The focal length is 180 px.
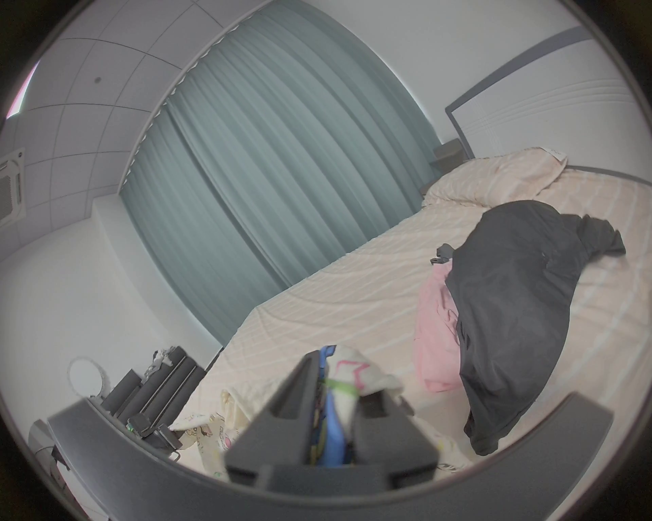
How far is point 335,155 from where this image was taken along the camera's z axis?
45.68 inches

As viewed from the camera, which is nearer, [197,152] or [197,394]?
[197,394]

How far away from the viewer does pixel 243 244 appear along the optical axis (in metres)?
1.499

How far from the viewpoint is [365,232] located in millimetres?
1330

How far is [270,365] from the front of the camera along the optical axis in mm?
548

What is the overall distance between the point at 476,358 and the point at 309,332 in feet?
1.709

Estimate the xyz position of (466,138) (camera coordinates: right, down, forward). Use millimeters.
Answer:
(840, -729, 728)

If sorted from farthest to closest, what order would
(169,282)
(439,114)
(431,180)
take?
(169,282) → (431,180) → (439,114)

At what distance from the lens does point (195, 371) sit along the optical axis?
1.626m

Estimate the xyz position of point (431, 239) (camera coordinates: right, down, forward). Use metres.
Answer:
(0.397, -0.081, 0.595)

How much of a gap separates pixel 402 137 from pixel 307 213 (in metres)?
0.956

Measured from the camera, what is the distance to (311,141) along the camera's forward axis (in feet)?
3.754

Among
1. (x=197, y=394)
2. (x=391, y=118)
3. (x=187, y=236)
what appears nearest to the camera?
(x=197, y=394)

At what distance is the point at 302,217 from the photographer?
1.357 meters

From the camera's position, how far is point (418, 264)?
530 millimetres

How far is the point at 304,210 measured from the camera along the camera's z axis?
4.373 feet

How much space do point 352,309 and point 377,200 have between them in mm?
967

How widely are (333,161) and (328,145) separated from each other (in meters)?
0.128

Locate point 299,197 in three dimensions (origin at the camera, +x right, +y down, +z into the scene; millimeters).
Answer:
(-196, -485, 1304)

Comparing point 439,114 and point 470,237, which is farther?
point 439,114

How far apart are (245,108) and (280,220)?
3.362 ft

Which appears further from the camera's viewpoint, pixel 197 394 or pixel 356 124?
pixel 356 124

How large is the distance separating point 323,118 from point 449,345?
146.7 cm
